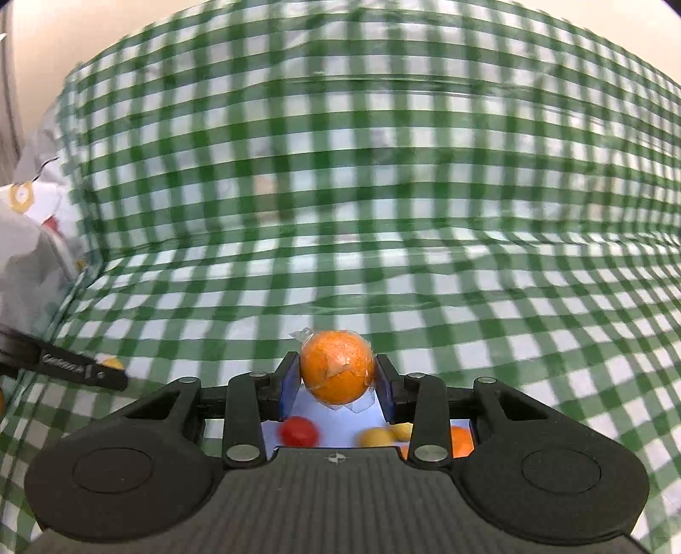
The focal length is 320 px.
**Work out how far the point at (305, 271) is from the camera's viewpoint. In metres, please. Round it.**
0.42m

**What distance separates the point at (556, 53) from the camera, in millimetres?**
373mm

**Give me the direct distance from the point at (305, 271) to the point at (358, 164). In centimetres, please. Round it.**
19cm

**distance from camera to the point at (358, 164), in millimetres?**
469mm

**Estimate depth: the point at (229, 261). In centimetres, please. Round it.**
45cm

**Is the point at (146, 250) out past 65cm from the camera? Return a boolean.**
false

